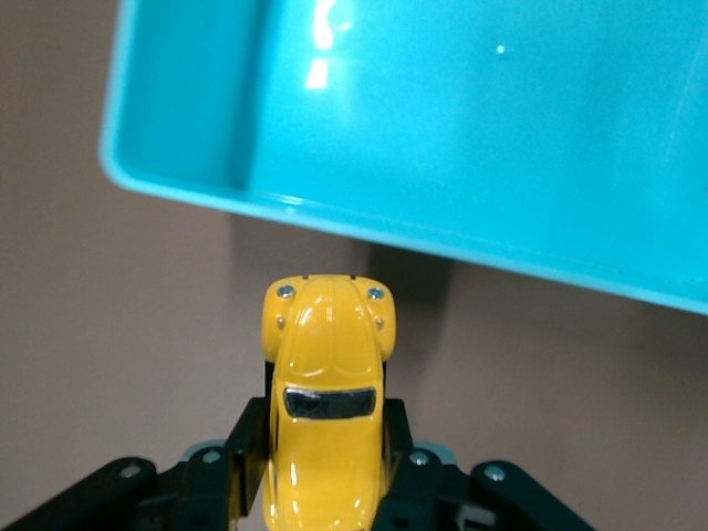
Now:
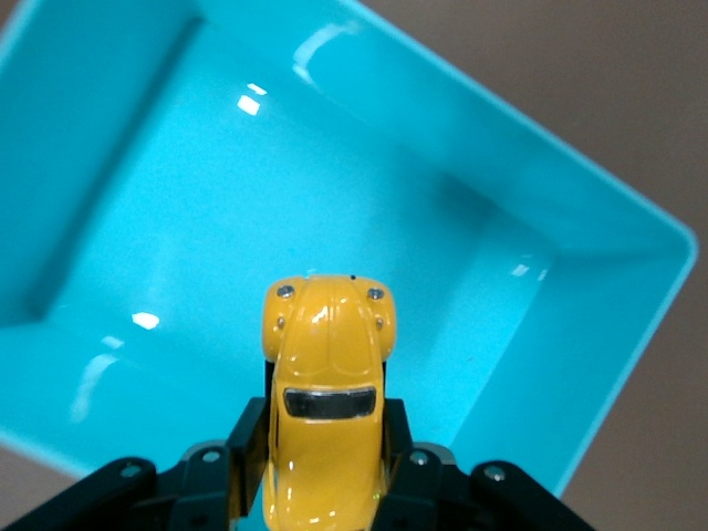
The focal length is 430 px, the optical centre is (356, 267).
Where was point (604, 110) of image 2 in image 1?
out of view
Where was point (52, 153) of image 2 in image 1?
out of view
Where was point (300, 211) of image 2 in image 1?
out of view
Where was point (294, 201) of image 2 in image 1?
out of view
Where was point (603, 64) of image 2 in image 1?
out of view
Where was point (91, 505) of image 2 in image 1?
on the gripper
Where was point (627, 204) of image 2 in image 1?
out of view
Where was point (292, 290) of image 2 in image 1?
moved
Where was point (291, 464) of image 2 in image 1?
moved
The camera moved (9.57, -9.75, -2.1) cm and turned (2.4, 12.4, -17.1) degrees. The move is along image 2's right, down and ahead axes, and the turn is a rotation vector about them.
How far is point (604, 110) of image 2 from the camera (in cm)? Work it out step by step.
In image 1: out of view, so can't triangulate
Depth: about 31.1 cm
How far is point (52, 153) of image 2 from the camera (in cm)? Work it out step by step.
In image 1: out of view, so can't triangulate
Depth: about 22.4 cm
